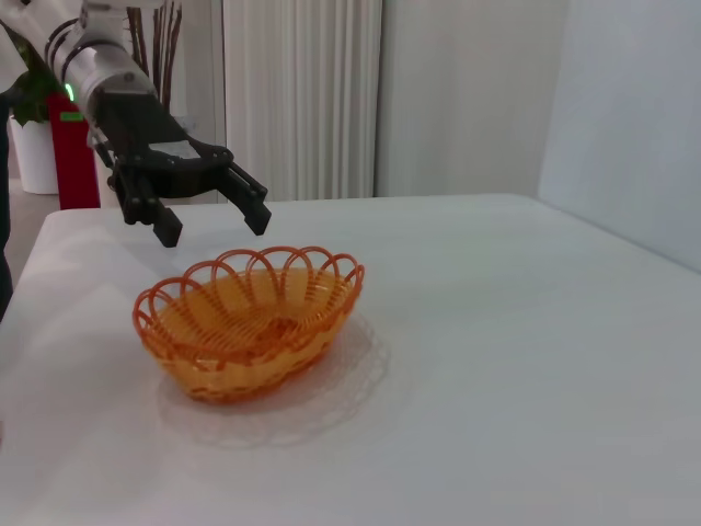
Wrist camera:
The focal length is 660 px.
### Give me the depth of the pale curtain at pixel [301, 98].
Around 176.8 centimetres.

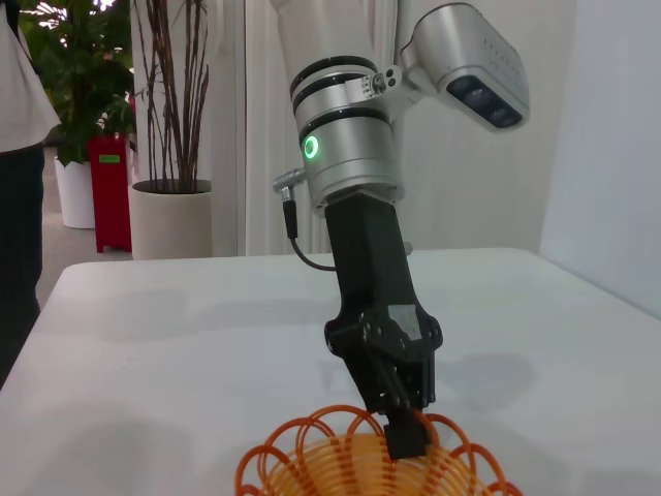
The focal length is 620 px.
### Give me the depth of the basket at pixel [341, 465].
Around 34.8 centimetres.

